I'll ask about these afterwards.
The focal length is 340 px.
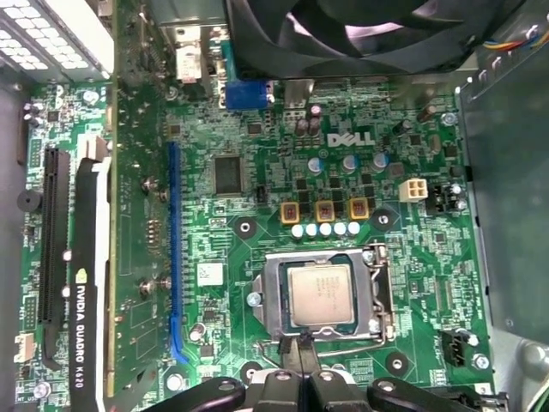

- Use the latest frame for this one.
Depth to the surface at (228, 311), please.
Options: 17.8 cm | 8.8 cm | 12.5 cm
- 17.8 cm
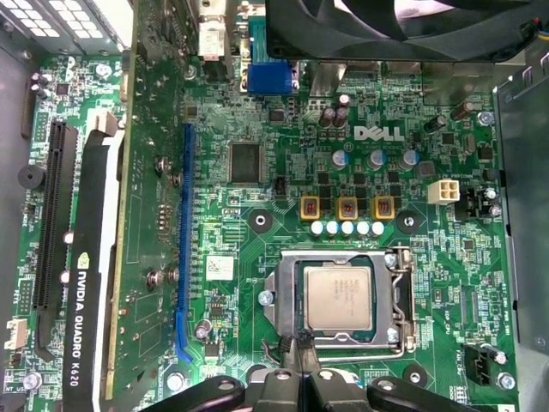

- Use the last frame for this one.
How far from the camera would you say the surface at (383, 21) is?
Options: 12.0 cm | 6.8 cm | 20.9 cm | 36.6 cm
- 12.0 cm
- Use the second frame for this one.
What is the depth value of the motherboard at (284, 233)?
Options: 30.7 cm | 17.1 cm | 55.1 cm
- 17.1 cm
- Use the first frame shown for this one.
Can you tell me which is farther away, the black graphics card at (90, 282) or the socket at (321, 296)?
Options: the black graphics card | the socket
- the socket
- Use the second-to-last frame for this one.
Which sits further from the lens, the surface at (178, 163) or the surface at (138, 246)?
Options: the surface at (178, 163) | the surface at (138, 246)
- the surface at (178, 163)
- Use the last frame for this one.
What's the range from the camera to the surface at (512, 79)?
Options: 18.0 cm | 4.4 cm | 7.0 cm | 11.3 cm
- 18.0 cm
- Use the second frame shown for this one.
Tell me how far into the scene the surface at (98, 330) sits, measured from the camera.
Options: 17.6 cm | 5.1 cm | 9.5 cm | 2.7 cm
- 9.5 cm
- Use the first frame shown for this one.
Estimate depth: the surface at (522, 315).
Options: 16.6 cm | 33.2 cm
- 16.6 cm
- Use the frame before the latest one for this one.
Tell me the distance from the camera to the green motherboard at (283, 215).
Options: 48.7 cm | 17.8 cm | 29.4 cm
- 17.8 cm
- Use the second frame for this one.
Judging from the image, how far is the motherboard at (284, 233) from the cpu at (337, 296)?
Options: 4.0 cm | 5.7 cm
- 4.0 cm
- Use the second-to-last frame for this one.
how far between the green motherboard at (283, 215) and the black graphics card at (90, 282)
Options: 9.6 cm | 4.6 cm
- 9.6 cm
